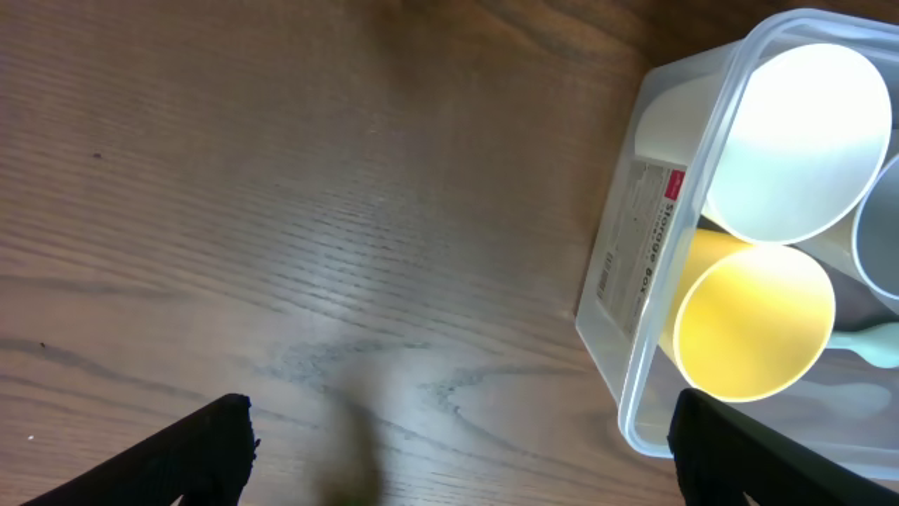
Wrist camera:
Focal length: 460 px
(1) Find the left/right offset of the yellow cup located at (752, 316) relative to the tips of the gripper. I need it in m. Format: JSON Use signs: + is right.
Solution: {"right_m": 0.153}
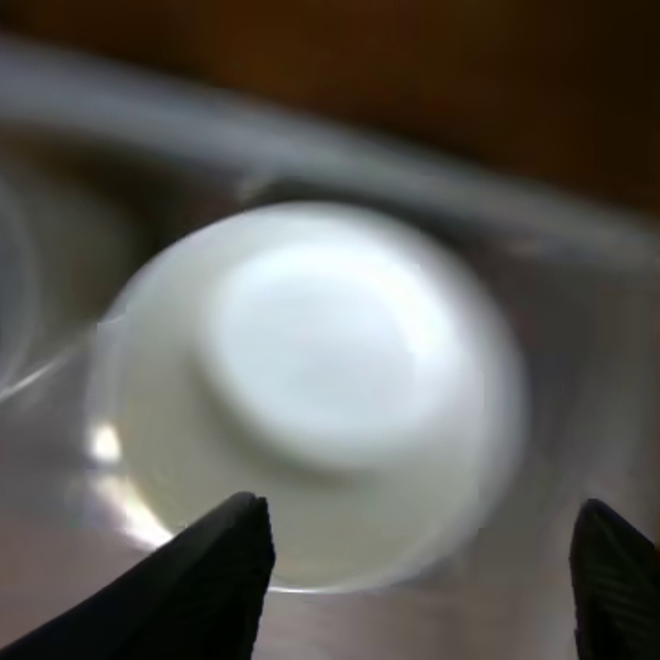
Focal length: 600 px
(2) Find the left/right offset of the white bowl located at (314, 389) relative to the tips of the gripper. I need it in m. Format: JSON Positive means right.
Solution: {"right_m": -0.040}
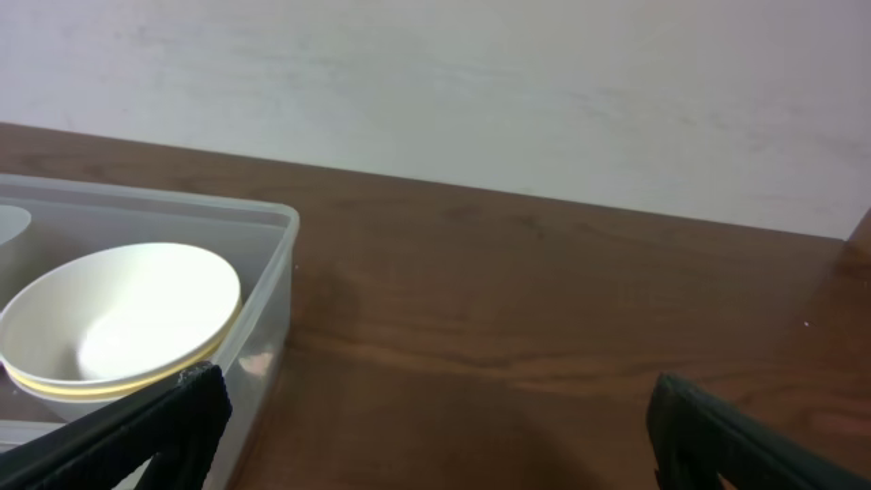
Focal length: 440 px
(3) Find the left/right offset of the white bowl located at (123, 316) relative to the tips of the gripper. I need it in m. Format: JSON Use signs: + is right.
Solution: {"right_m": -0.192}
